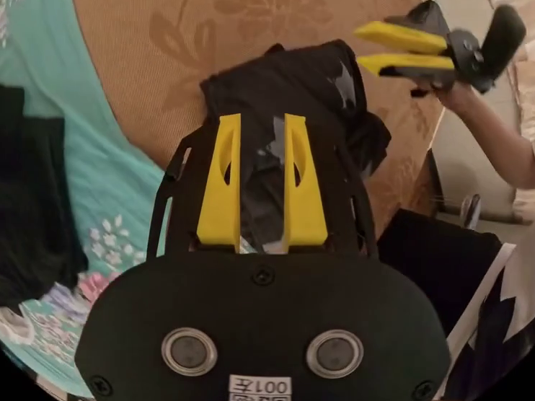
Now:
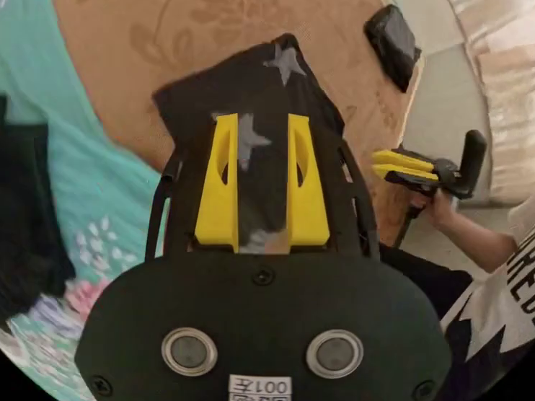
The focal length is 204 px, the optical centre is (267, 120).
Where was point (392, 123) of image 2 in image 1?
[424, 129]
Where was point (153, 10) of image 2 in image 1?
out of view
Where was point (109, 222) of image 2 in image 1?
[122, 219]
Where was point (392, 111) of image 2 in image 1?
[425, 116]
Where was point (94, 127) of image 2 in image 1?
[109, 123]
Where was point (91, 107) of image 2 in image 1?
[107, 102]
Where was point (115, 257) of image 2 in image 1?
[126, 253]
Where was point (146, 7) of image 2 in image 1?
out of view
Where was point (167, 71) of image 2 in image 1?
[187, 65]
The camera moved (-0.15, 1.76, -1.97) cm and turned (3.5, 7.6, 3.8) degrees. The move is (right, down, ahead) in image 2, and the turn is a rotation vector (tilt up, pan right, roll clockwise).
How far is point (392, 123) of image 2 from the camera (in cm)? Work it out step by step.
Same point in image 1: (424, 129)
Lens distortion: too large to triangulate
Depth ~ 46.6 cm
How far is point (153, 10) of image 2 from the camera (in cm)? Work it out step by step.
Same point in image 1: out of view, so can't triangulate
Depth ~ 23.4 cm
